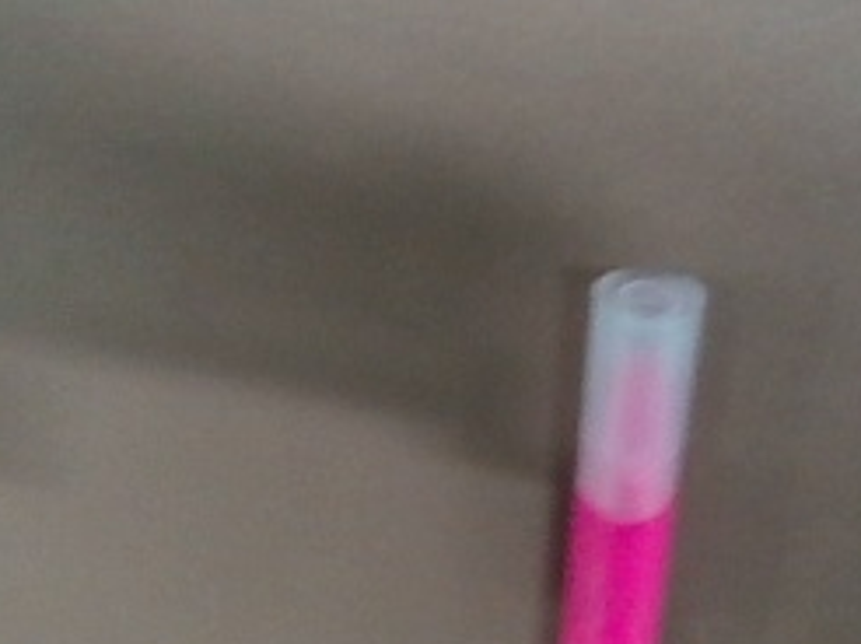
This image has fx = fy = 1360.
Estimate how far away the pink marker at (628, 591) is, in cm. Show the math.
Real size ≈ 1.7 cm
Edge pixels: (560, 584), (668, 596)
Size in pixels = √((668 - 560)² + (596 - 584)²) = 109 px
Depth = focal length × real size / size in pixels = 1360 × 1.7 / 109 = 21.2 cm
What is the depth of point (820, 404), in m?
0.199
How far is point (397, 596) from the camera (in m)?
0.220
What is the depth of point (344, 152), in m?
0.178
